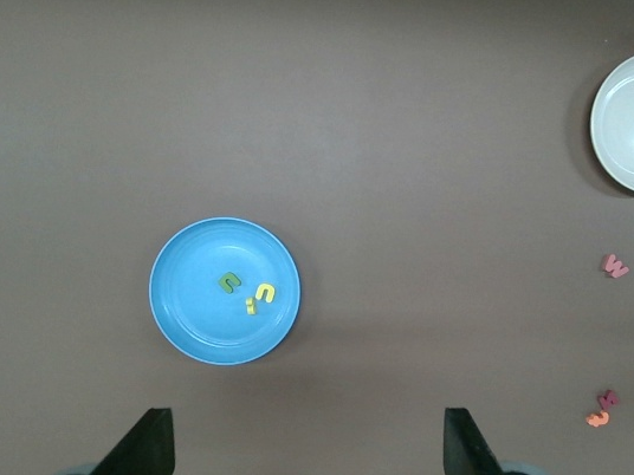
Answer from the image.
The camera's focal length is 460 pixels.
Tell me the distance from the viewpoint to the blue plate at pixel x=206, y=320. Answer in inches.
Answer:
24.5 inches.
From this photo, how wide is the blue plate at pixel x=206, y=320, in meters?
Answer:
0.198 meters.
